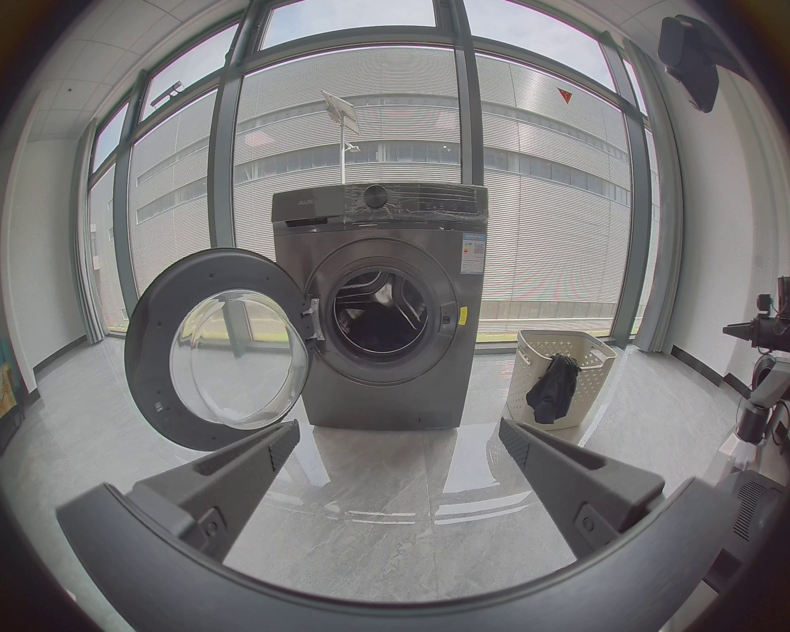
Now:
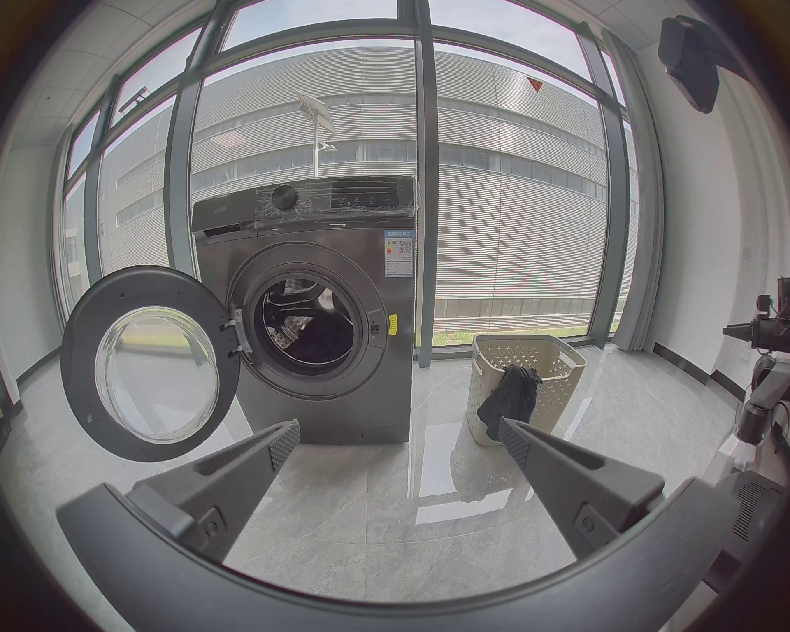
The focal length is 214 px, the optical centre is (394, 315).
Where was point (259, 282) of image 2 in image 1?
[342, 274]
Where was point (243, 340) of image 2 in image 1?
[317, 328]
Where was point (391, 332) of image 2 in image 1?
[461, 323]
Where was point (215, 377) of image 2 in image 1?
[305, 359]
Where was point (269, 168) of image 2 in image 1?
[317, 167]
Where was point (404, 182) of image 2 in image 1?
[479, 192]
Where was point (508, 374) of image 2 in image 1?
[555, 361]
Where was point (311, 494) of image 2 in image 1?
[373, 477]
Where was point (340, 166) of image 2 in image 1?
[389, 168]
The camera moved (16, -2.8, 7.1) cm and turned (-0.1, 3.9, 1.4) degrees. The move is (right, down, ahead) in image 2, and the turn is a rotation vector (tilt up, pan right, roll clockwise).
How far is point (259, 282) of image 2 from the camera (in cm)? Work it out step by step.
Match in image 1: (342, 274)
Lens distortion: too large to triangulate
Depth ≈ 49.2 cm
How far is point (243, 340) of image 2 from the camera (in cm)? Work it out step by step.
Match in image 1: (317, 328)
Lens distortion: too large to triangulate
Depth ≈ 53.9 cm
